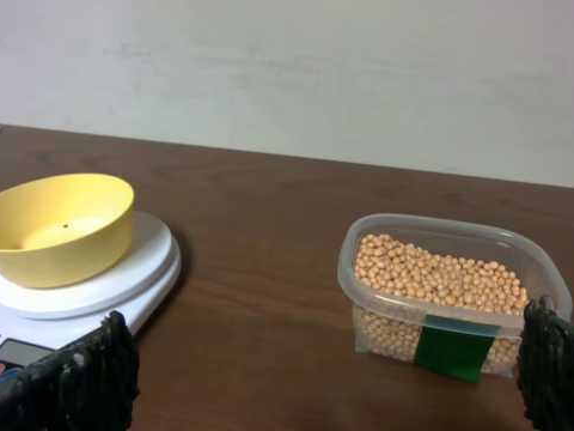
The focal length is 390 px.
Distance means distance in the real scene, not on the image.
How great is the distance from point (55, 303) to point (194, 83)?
406 mm

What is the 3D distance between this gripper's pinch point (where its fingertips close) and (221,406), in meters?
0.20

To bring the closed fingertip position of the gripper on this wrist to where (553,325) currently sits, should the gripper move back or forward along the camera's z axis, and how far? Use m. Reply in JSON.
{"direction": "back", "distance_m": 0.019}

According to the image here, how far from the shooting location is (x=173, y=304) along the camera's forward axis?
1.128ft

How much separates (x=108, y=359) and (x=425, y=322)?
203 millimetres

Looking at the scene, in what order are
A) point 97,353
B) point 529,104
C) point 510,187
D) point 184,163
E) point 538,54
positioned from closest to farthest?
point 97,353 → point 538,54 → point 529,104 → point 510,187 → point 184,163

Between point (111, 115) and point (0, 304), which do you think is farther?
point (111, 115)

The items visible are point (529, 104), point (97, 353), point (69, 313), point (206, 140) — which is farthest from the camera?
point (206, 140)

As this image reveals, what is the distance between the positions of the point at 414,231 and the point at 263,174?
28.7 centimetres

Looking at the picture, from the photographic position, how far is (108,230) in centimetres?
29.8

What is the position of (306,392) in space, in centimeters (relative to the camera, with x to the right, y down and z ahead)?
(1.4, 12.2, 26.8)

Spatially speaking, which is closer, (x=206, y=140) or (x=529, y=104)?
(x=529, y=104)

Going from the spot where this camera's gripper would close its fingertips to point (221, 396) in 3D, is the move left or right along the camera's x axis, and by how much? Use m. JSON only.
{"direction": "left", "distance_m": 0.052}

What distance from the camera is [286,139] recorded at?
0.61 meters

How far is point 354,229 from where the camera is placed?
12.36 inches

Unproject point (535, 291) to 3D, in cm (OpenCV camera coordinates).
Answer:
(18.3, 5.6, 27.1)

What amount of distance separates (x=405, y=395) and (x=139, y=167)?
0.48 metres

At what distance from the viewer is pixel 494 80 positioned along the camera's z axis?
0.49 metres

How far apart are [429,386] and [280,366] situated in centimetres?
10.8

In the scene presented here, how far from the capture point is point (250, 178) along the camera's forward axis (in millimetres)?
549

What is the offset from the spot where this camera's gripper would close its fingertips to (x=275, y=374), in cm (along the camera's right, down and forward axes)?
(-1.6, 8.0, 18.7)

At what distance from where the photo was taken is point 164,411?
26.0 centimetres

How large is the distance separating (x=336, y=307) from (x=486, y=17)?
401mm

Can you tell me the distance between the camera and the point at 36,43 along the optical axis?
2.091 ft

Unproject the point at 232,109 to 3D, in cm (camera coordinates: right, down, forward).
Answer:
(-8.2, -16.3, 60.5)

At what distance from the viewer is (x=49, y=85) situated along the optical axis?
66.9 centimetres

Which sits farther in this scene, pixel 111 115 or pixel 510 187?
pixel 111 115
